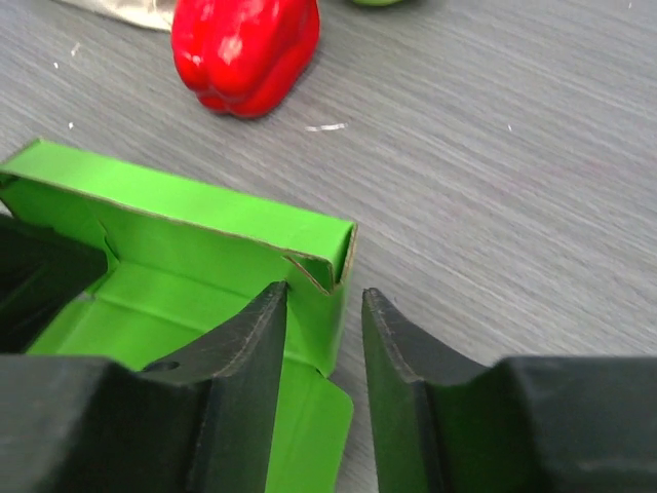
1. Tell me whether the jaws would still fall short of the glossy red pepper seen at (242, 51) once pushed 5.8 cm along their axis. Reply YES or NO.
YES
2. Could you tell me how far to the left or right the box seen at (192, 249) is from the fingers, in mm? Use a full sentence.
To be in line with the box seen at (192, 249), the fingertips should slide 56 mm to the left.
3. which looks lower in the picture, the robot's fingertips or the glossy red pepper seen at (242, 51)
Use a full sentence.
In the picture, the robot's fingertips appear lower than the glossy red pepper seen at (242, 51).
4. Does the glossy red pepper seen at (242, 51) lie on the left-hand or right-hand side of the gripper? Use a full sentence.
For alignment with the glossy red pepper seen at (242, 51), the direction of travel is left.
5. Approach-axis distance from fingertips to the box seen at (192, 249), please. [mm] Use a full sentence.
In the gripper's forward direction, the gap from the tips to the box seen at (192, 249) measures 26 mm.
